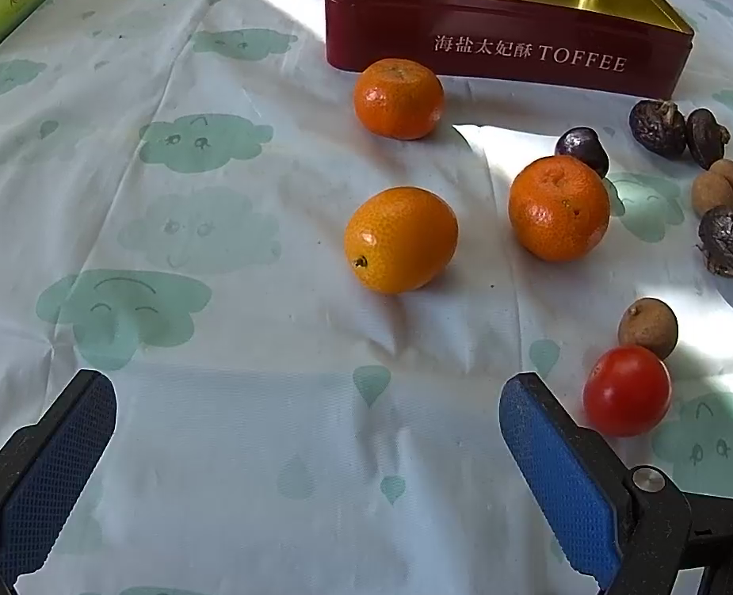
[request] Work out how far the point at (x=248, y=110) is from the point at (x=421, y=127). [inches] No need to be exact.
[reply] 3 in.
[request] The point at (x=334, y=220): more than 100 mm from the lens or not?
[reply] Yes.
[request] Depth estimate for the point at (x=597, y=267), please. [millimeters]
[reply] 188 mm.
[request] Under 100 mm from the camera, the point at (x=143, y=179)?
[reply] No.
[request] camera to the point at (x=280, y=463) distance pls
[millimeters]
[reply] 143 mm.
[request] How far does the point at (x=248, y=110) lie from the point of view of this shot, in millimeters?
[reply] 228 mm.
